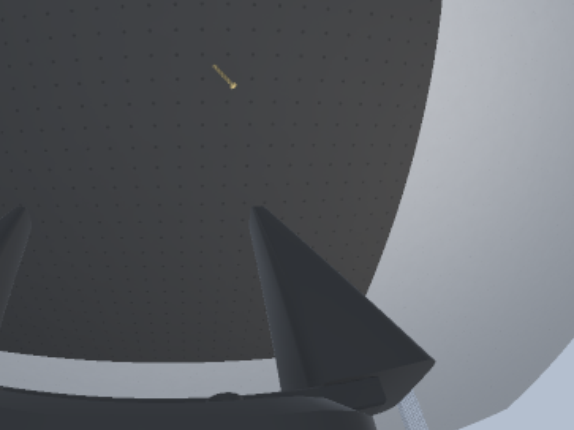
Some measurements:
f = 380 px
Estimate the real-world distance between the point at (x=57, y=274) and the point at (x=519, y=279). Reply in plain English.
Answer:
I get 8.9 feet.
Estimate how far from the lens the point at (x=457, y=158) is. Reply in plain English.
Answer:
The camera is 5.0 feet from the point at (x=457, y=158).
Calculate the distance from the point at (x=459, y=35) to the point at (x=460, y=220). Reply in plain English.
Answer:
~2.9 feet
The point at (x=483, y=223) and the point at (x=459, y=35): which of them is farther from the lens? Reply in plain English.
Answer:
The more distant is the point at (x=483, y=223).
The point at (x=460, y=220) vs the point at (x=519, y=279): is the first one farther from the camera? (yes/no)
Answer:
no
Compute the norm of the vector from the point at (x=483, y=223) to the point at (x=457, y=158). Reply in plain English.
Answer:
~1.6 feet
